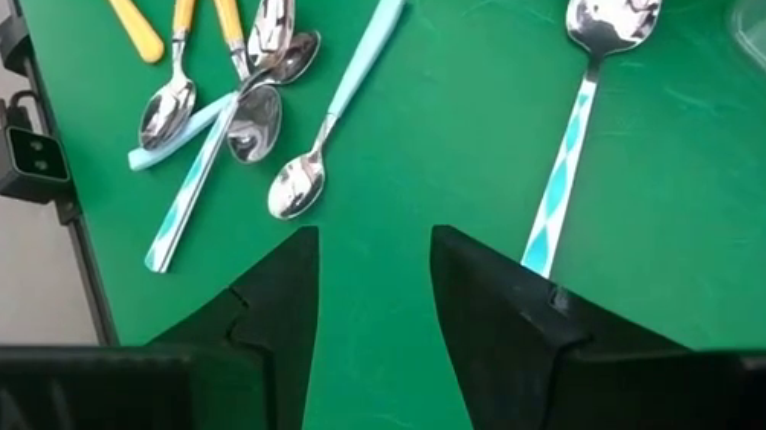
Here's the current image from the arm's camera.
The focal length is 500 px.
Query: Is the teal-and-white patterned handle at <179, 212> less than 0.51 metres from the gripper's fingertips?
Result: Yes.
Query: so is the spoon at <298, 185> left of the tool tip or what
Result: Yes.
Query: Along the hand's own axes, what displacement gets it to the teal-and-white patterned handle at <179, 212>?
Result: Left 0.104 metres / down 0.087 metres / forward 0.188 metres.
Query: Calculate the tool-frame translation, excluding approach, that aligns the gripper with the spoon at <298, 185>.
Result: Left 0.027 metres / down 0.060 metres.
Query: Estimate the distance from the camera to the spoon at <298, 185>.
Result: 0.289 metres.
